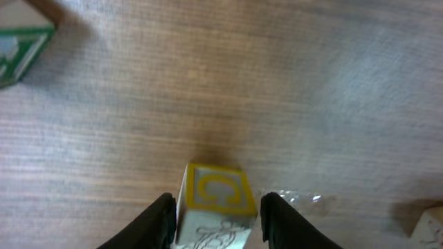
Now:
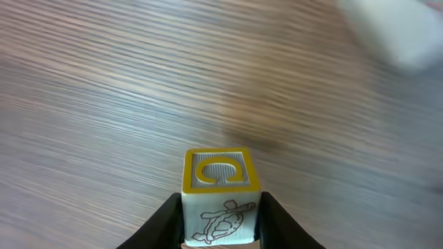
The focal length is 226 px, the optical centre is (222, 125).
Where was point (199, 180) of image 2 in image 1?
moved
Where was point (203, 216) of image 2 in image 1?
moved
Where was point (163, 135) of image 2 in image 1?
out of view
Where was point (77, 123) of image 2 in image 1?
out of view
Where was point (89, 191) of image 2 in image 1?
out of view
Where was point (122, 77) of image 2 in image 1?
out of view
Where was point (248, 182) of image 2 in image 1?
moved
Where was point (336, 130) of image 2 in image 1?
[58, 170]
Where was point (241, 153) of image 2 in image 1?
moved
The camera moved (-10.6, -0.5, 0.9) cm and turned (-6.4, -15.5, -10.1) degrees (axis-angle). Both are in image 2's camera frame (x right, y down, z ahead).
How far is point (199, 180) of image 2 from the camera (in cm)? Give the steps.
In image 1: it moved, so can't triangulate
Estimated depth ≈ 8.6 cm
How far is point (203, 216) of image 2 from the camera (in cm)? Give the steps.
In image 1: it moved, so can't triangulate
Estimated depth ≈ 8.5 cm
